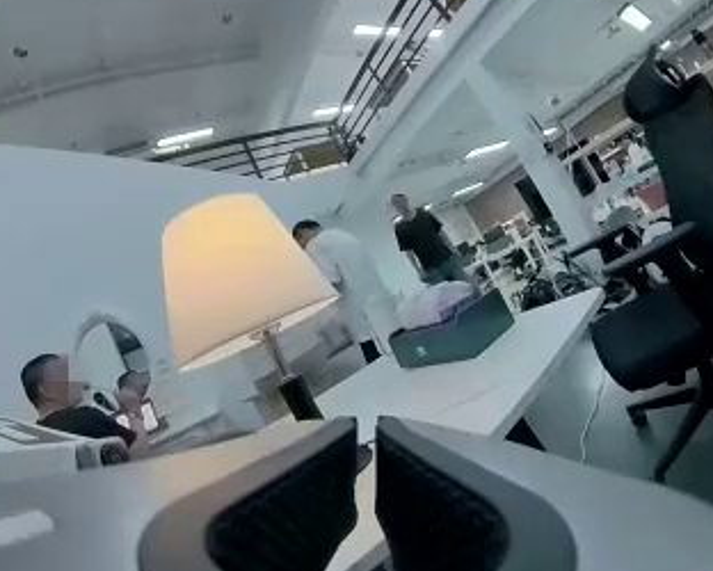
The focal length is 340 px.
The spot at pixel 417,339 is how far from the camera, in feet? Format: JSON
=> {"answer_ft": 2.2}
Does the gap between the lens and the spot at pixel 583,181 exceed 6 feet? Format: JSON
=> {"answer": true}
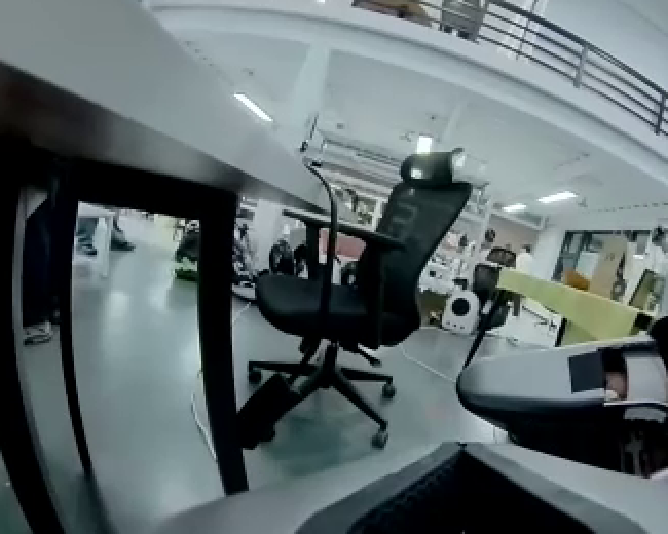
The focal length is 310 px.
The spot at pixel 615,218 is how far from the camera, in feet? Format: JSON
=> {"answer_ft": 13.1}
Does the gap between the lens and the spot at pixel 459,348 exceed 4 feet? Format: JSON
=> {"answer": true}
